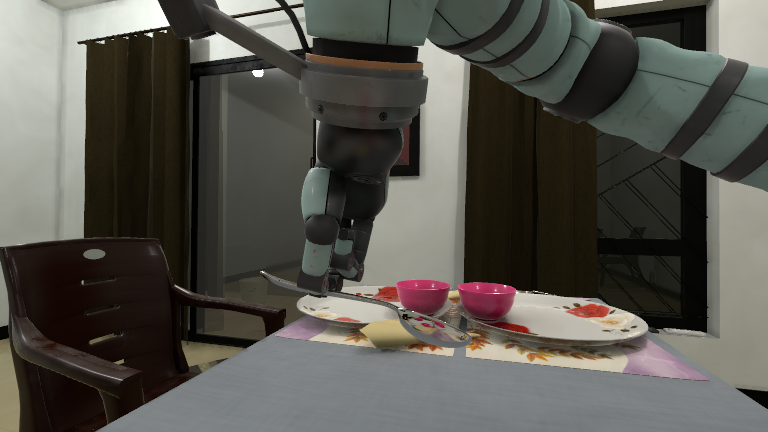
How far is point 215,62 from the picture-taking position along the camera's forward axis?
8.463 ft

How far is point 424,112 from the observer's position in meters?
2.164

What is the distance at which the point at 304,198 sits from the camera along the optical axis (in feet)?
0.636

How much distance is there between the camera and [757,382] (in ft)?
5.626

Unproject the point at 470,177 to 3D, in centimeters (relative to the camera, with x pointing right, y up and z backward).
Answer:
(49.6, 22.1, -199.3)

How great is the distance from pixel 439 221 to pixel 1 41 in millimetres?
3516

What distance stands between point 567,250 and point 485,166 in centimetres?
61.7

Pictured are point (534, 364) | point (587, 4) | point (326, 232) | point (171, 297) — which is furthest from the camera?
point (587, 4)

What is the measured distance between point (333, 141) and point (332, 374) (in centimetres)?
32.8

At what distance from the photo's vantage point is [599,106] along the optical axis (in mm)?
327

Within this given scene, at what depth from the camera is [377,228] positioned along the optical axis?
223.3 centimetres

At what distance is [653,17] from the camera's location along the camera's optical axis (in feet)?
6.354

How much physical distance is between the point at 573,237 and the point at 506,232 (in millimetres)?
340

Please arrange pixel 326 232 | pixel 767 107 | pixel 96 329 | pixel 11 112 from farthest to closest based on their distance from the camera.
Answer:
pixel 11 112
pixel 96 329
pixel 767 107
pixel 326 232

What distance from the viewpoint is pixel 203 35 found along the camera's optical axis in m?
0.159

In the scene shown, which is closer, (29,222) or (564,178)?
(564,178)

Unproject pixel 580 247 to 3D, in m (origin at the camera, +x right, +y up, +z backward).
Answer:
(1.049, -0.168, -1.854)

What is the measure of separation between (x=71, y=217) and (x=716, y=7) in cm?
463.3

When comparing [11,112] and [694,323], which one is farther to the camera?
[11,112]

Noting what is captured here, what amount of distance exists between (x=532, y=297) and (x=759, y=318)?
183.2 centimetres

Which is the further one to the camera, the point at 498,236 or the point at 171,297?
the point at 498,236

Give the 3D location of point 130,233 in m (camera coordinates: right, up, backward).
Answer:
(-1.900, -0.131, -2.603)

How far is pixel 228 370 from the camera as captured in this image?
0.420 m
